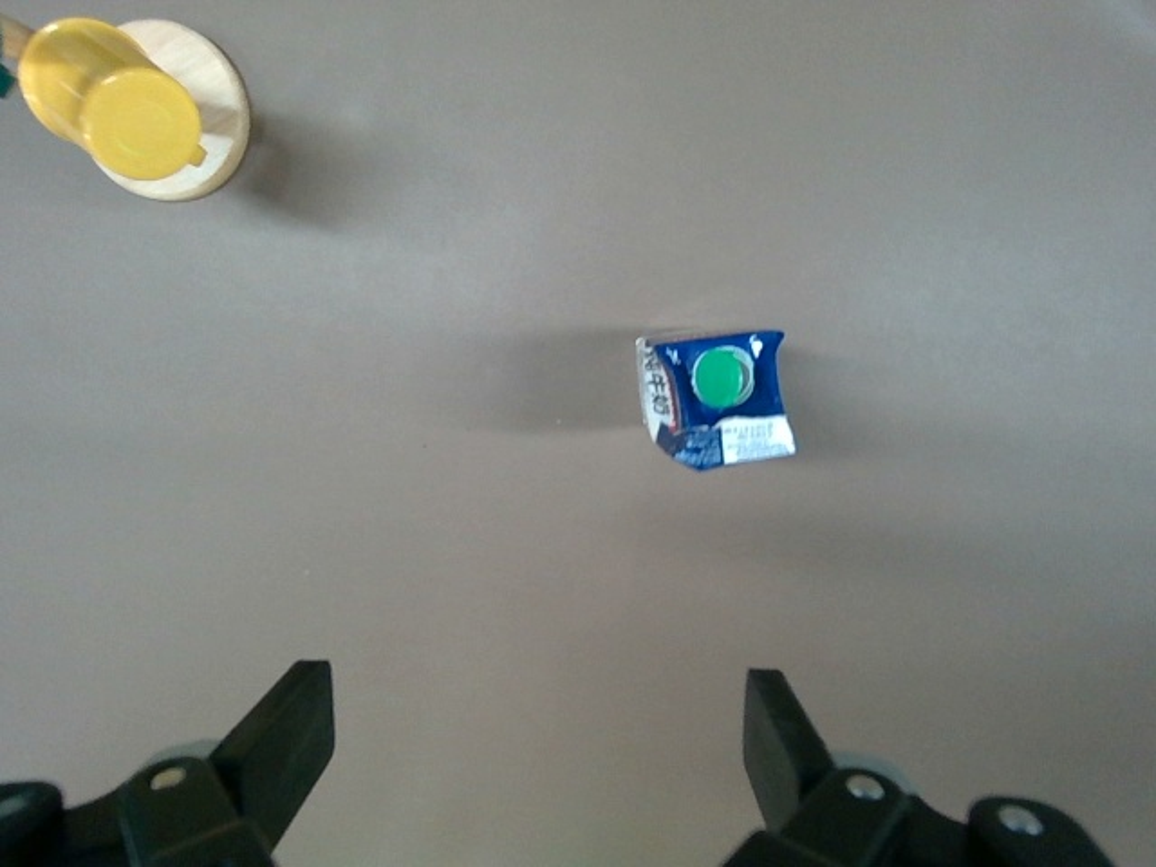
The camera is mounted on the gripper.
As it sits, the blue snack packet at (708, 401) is 8.0 inches tall.
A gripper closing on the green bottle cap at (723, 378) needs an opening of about 1.3 inches.
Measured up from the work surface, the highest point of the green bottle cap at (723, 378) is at 7.9 inches.
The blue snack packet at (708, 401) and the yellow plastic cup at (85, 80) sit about 15.6 inches from each other.
